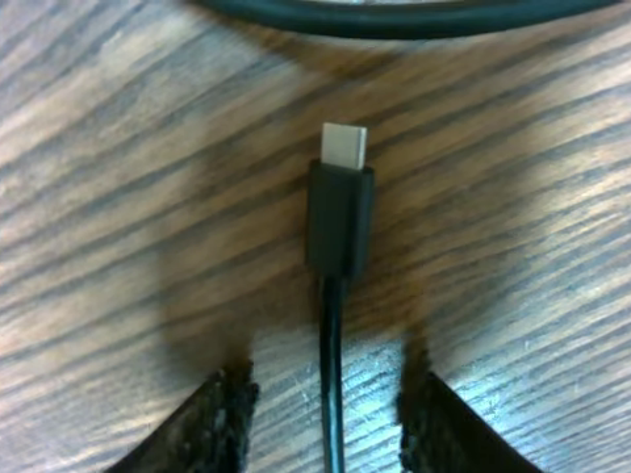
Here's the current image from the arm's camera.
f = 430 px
the charger at (338,217) camera depth ... 7.9 cm.
distance the surface at (29,347) to the surface at (442,172) ... 9.9 cm.
sensor-to-surface at (243,386) distance ... 8.9 cm.
the surface at (422,376) depth from viewpoint ... 9.7 cm.
the surface at (460,292) range from camera ... 8.9 cm.
closer one (the surface at (342,178), the surface at (29,347)) ... The surface at (342,178).
